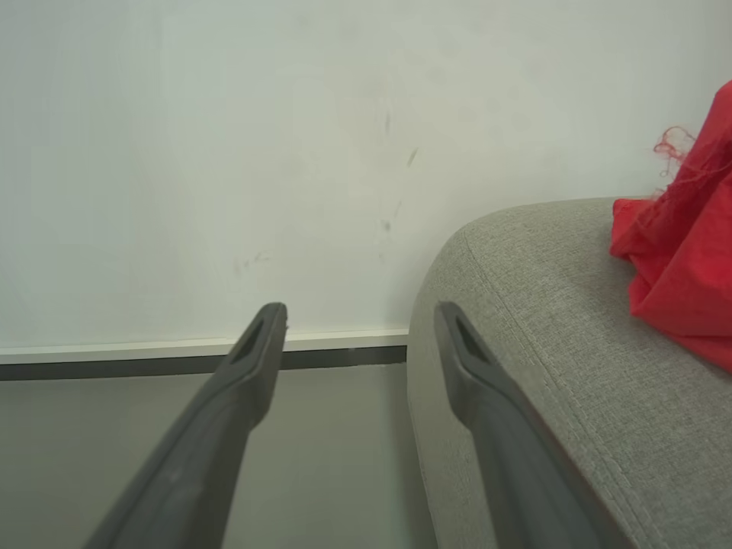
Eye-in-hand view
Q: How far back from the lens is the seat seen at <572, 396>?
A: Looks like 171 mm.
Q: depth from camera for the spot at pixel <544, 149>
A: The camera is 453 mm from the spot at pixel <544, 149>.
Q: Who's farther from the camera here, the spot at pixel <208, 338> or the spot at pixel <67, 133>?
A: My answer is the spot at pixel <208, 338>.
